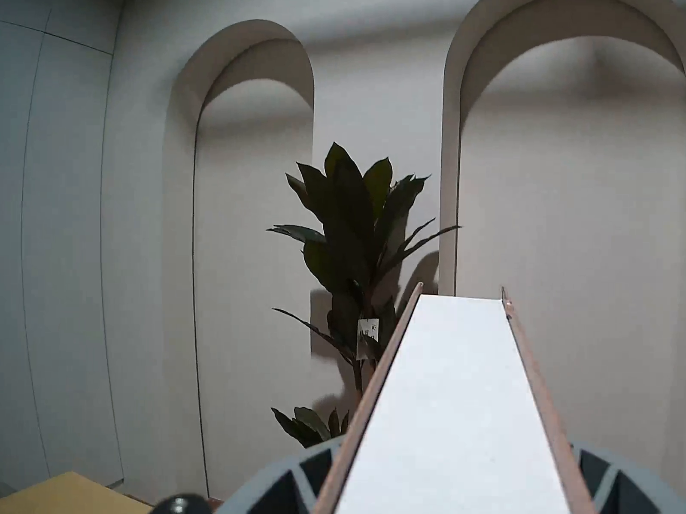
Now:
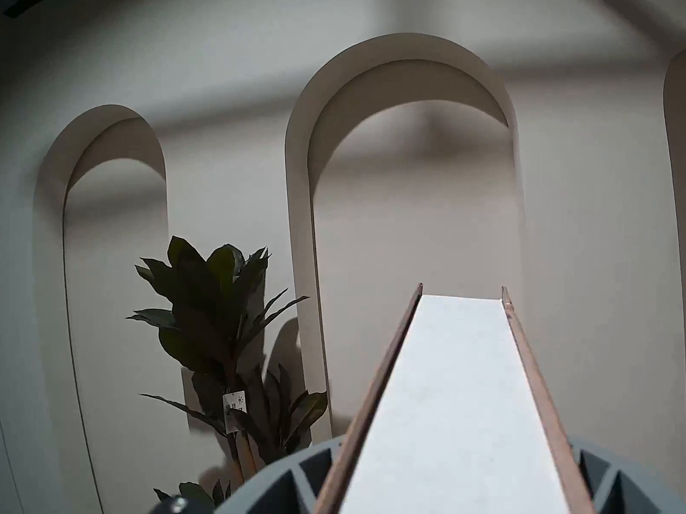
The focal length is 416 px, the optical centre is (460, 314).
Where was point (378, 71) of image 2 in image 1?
[545, 2]
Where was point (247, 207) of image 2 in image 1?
[399, 131]
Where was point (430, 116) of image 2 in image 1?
[598, 54]
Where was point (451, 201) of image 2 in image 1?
[612, 145]
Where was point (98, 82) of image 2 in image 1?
out of view
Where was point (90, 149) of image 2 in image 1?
[230, 67]
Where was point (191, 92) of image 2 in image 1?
[347, 9]
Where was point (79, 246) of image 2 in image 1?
[211, 162]
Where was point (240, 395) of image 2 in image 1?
[374, 323]
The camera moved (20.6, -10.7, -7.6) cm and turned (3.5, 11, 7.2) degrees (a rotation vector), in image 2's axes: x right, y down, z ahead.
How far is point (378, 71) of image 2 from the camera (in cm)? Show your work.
In image 1: (545, 2)
Lens distortion: too large to triangulate
Estimated depth ~ 153.4 cm
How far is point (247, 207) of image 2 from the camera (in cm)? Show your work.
In image 1: (399, 131)
Lens distortion: too large to triangulate
Estimated depth ~ 140.2 cm
